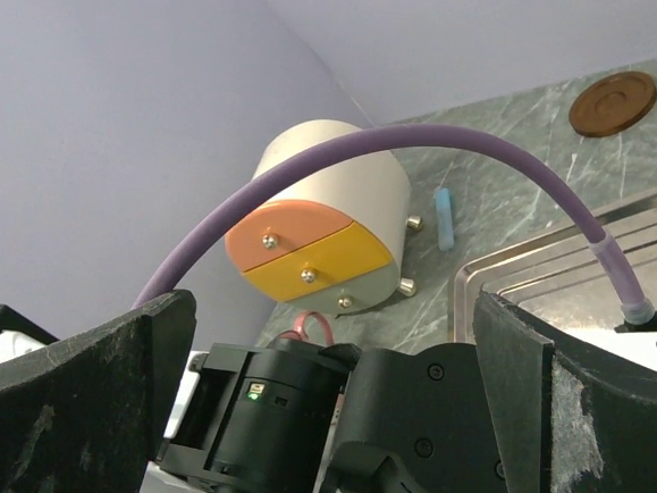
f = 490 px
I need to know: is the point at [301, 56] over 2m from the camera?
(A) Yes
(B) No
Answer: (B)
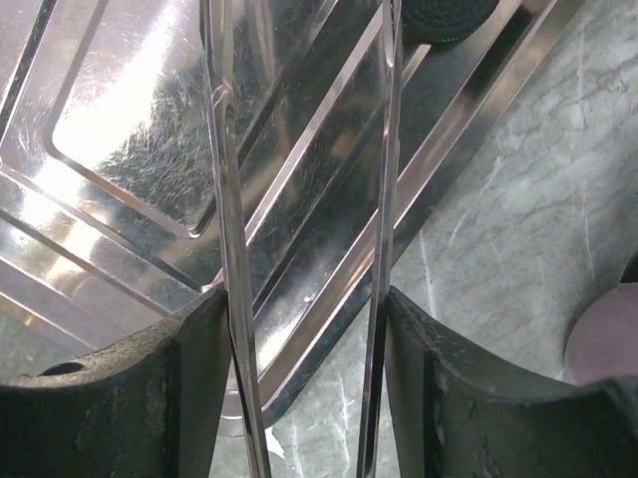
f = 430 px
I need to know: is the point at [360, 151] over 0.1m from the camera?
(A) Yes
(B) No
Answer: (A)
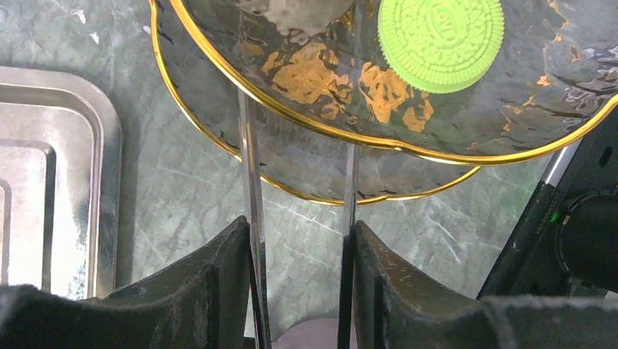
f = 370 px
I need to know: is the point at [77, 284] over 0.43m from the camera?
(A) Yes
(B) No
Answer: (B)
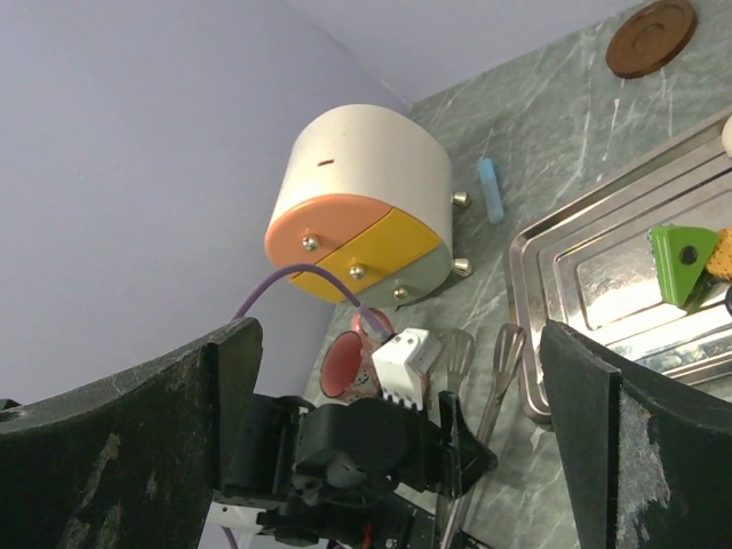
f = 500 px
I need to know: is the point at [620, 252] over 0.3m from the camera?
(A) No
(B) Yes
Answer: (B)
